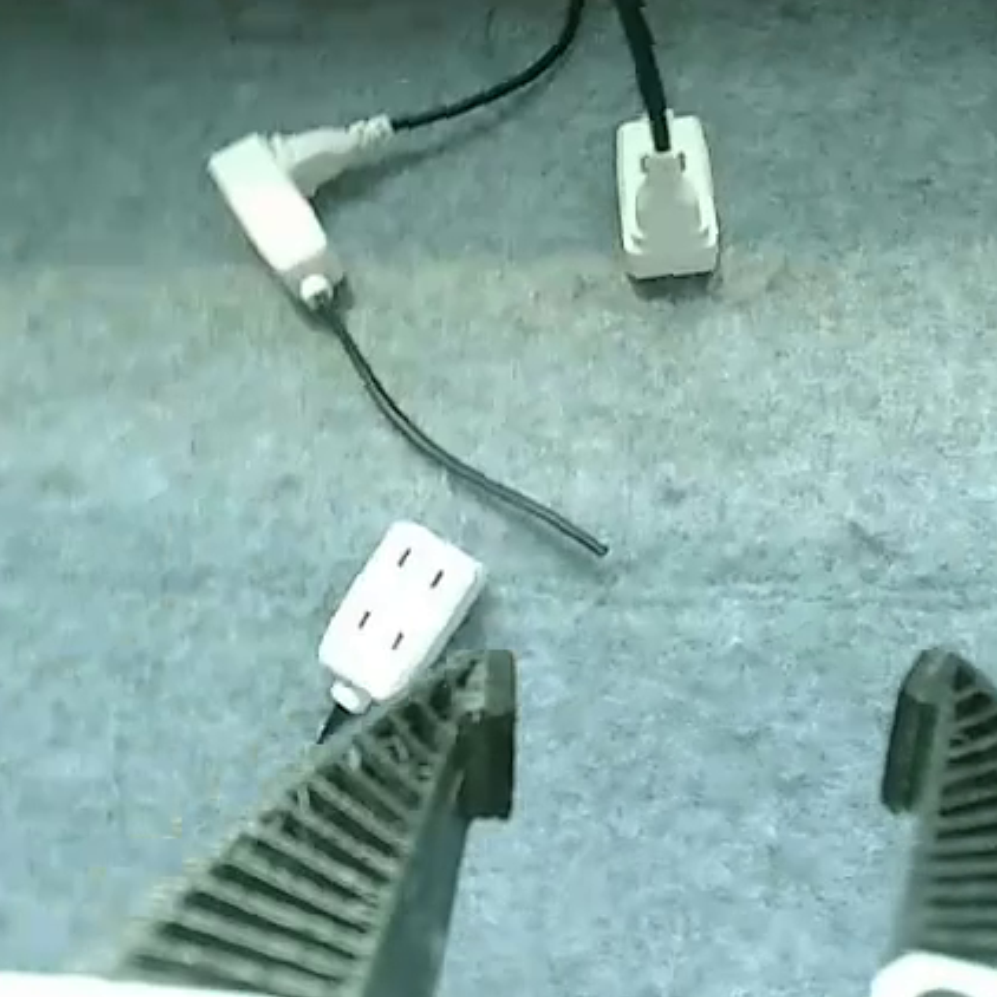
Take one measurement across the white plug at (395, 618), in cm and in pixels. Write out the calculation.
Physical size ≈ 5.8 cm
Edges: (340, 702), (445, 545)
Size in pixels = √((445 − 340)² + (702 − 545)²) = 189 px
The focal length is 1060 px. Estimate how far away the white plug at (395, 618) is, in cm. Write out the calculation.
Distance from the camera = focal length × physical size ÷ size in pixels = 1060 × 5.8 ÷ 189 = 32.5 cm
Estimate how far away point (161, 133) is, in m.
0.384
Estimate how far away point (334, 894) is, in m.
0.083
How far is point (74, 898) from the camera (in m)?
0.318
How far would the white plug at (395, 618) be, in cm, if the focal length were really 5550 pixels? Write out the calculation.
Distance from the camera = focal length × physical size ÷ size in pixels = 5550 × 5.8 ÷ 189 = 170.3 cm
